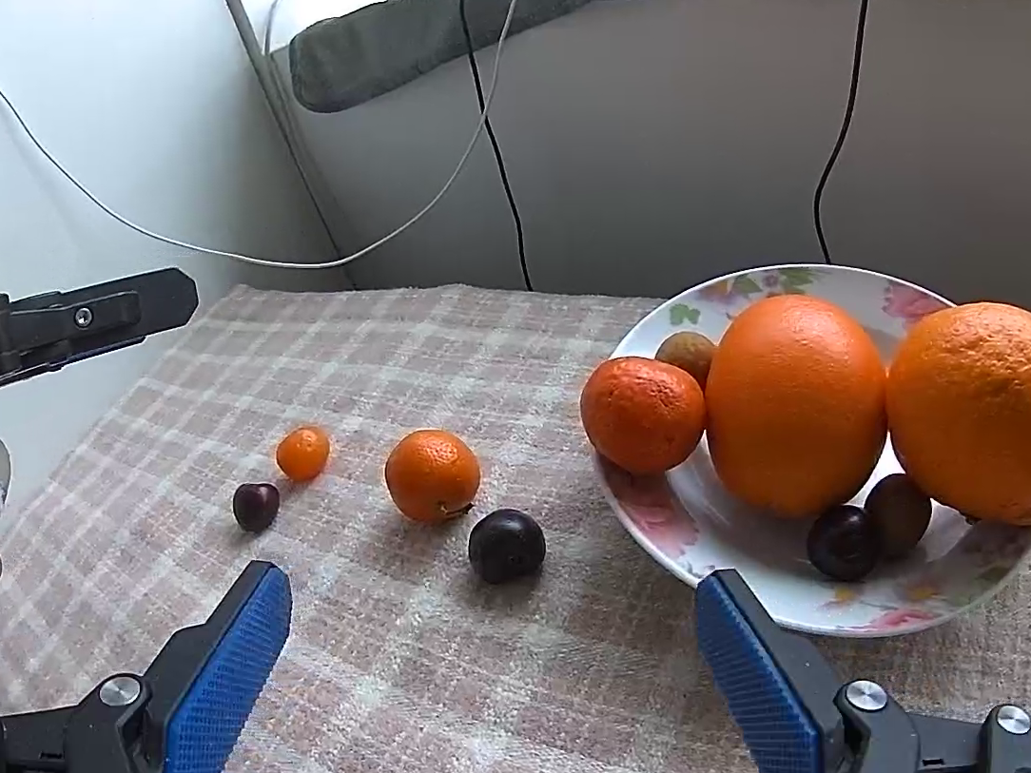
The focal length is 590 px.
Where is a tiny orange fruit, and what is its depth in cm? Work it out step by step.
Pixel: (433, 473)
Edges: (414, 432), (451, 517)
Span in pixels = sqrt((451 - 414)**2 + (517 - 432)**2) = 93 px
True span ~ 3.6 cm
Depth = focal length * true span / span in pixels = 590 * 3.6 / 93 = 22.8 cm
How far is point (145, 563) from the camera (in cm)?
26.6
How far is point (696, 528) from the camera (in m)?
0.176
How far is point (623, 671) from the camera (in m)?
0.170
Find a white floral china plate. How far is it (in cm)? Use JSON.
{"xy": [681, 517], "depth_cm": 17.9}
